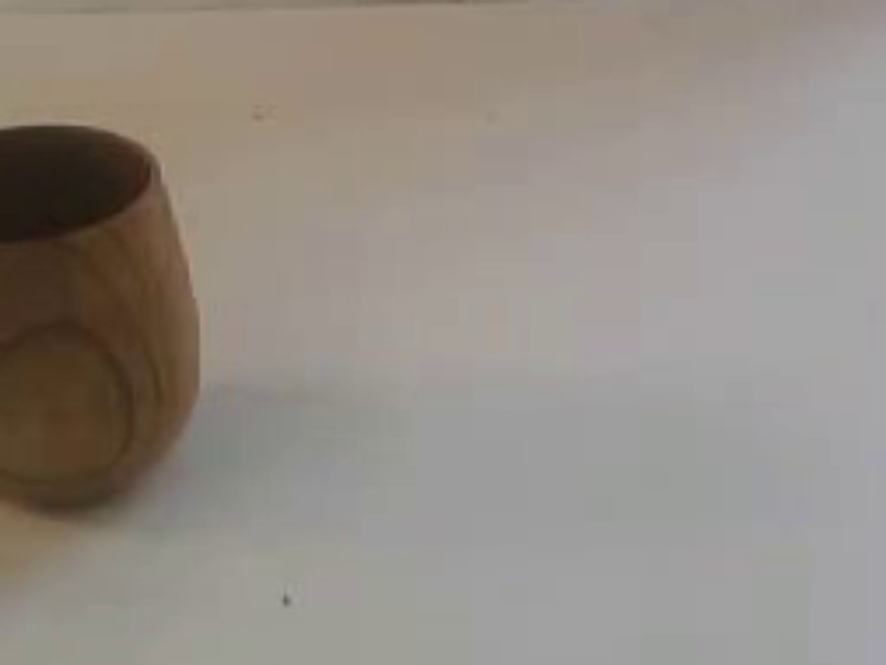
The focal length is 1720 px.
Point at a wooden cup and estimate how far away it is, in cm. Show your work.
Pixel: (43, 320)
Edge pixels: (25, 126), (60, 513)
Apparent size = sqrt((60 - 25)^2 + (513 - 126)^2) = 389 px
True size: about 10.4 cm
Distance from the camera = focal length * true size / apparent size = 1720 * 10.4 / 389 = 46.0 cm
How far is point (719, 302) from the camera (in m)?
0.538
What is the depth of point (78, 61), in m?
0.760
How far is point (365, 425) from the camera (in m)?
0.494
